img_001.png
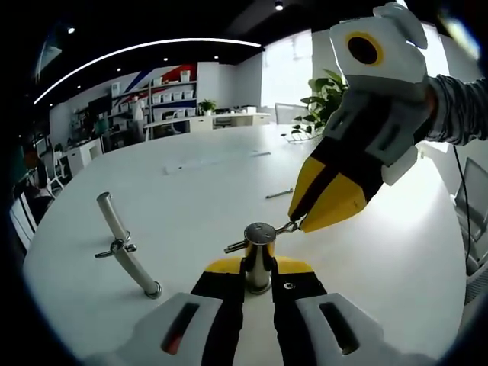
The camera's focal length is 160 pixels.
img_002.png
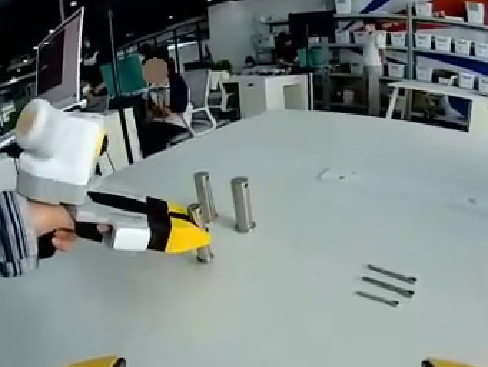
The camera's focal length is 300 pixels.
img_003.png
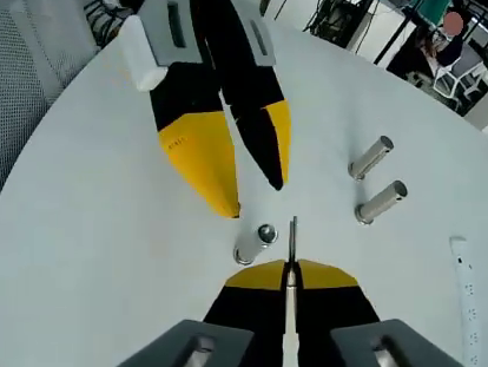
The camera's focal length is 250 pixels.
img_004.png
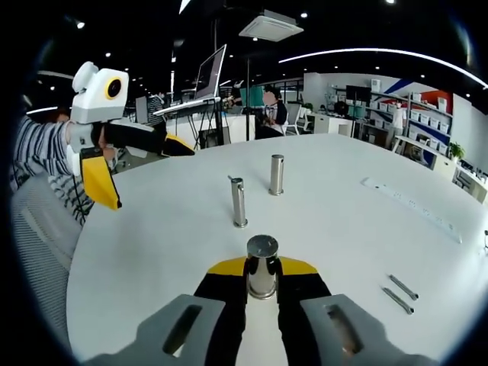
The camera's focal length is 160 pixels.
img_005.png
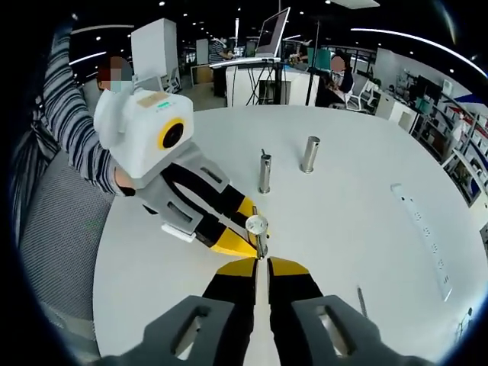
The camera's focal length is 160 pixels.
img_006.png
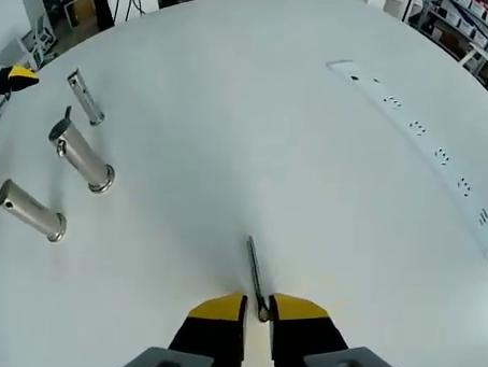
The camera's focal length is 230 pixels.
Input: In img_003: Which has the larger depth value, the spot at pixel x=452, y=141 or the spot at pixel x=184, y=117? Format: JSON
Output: {"answer": "spot at pixel x=452, y=141"}
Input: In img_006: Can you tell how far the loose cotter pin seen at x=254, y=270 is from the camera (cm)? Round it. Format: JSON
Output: {"answer_cm": 13}
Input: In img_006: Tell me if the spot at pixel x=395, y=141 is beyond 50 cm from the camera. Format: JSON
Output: {"answer": false}
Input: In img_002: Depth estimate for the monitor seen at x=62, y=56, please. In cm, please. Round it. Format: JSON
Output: {"answer_cm": 65}
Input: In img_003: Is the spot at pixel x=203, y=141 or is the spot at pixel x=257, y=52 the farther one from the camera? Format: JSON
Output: {"answer": "spot at pixel x=257, y=52"}
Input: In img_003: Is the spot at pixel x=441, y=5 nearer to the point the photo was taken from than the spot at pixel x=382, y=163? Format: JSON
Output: {"answer": false}
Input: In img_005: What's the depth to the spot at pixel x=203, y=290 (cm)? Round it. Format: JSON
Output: {"answer_cm": 14}
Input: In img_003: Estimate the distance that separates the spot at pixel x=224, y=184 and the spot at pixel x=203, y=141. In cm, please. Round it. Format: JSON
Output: {"answer_cm": 2}
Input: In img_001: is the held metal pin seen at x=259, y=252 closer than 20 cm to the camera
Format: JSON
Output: {"answer": true}
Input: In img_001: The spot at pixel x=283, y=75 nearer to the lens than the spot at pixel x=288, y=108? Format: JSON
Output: {"answer": false}
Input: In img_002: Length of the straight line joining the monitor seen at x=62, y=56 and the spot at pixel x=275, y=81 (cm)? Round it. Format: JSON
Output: {"answer_cm": 323}
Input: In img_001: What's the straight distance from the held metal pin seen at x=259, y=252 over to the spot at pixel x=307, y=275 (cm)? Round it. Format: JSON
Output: {"answer_cm": 3}
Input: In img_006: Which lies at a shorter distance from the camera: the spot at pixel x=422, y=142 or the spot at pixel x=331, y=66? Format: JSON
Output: {"answer": "spot at pixel x=422, y=142"}
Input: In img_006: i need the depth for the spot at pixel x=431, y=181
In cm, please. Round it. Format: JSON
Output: {"answer_cm": 16}
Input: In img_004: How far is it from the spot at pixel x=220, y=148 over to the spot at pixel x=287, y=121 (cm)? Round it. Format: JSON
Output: {"answer_cm": 210}
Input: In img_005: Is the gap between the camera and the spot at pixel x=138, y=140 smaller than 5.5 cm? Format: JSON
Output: {"answer": false}
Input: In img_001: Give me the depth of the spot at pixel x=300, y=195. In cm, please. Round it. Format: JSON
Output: {"answer_cm": 11}
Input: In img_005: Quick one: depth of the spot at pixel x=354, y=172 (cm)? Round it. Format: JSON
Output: {"answer_cm": 28}
